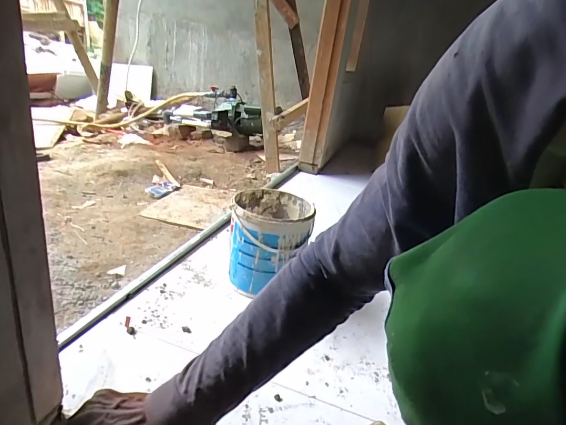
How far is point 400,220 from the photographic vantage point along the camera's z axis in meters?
0.289

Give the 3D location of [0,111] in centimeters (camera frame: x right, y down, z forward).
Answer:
(-24.0, -8.5, 32.3)

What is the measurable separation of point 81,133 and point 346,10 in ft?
5.422

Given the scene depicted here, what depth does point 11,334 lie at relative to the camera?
0.389 meters

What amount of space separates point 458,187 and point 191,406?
34.8cm

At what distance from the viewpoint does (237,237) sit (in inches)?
31.24

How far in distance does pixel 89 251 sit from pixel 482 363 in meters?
1.060

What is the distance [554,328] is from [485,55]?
0.149 m

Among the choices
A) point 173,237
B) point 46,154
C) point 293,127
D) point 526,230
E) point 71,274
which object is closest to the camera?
point 526,230

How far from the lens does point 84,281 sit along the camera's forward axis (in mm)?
904

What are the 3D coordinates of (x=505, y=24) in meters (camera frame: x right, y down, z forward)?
(0.122, -0.103, 0.205)

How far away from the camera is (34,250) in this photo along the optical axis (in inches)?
14.89

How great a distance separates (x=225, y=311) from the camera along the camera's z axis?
0.757m

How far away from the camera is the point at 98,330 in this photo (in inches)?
26.12

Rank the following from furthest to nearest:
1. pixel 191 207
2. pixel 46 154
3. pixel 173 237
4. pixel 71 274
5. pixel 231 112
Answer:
1. pixel 231 112
2. pixel 46 154
3. pixel 191 207
4. pixel 173 237
5. pixel 71 274

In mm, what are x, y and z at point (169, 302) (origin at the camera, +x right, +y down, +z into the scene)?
(-229, 182, 764)

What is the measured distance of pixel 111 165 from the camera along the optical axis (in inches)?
63.46

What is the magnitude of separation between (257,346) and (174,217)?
0.931 m

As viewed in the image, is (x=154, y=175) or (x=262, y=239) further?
(x=154, y=175)

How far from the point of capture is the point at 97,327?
669mm

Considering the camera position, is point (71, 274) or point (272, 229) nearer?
point (272, 229)

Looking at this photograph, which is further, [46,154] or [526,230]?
[46,154]

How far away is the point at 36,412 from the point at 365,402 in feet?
1.485
